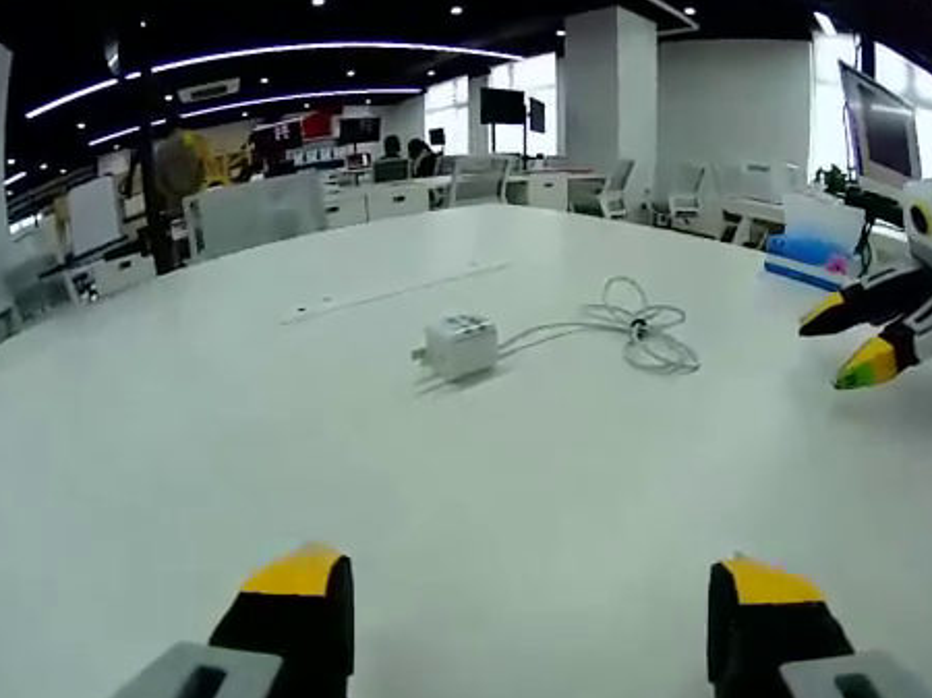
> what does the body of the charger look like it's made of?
hard white plastic
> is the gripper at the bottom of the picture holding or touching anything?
no, its fingers are apart with nothing between them.
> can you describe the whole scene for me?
it's an open office with a dark ceiling, strips of light, and desks, chairs and screens in the background. up close there's a white tabletop with a small charger and its looped cable lying on it. yellow-tipped gripper fingers show at the bottom, and another pair with yellow on the tips comes in from the right.
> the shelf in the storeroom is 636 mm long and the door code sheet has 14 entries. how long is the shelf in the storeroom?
the shelf in the storeroom is 636 mm long.
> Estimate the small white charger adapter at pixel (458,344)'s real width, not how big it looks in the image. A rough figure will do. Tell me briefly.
Best guess: 54 millimetres.
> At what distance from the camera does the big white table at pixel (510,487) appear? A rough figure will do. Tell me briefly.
Looks like 208 millimetres.
